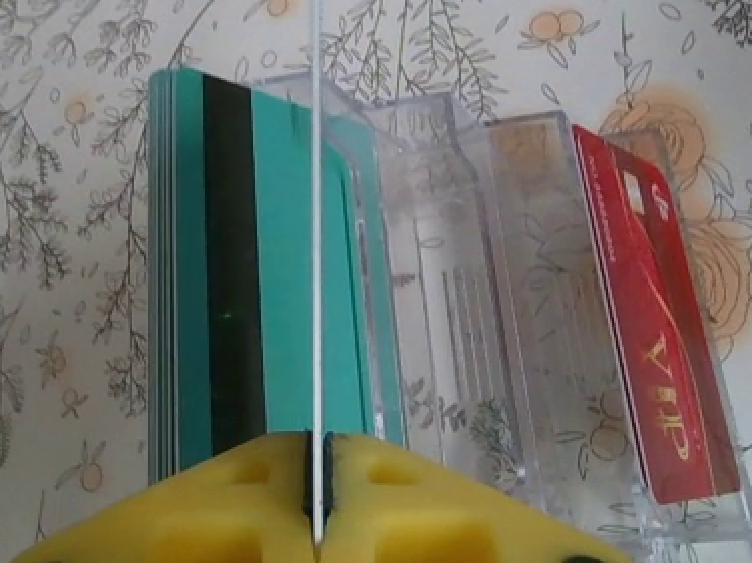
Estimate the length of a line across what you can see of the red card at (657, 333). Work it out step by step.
Actual size ≈ 8.6 cm
Endpoints: (613, 146), (697, 497)
Size in pixels = √((697 - 613)² + (497 - 146)²) = 361 px
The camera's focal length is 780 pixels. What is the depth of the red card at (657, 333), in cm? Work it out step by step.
Depth = focal length × actual size / size in pixels = 780 × 8.6 / 361 = 18.6 cm
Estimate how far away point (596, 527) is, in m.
0.205
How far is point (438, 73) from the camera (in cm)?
26.3
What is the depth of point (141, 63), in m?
0.304
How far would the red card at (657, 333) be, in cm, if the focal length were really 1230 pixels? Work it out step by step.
Depth = focal length × actual size / size in pixels = 1230 × 8.6 / 361 = 29.3 cm
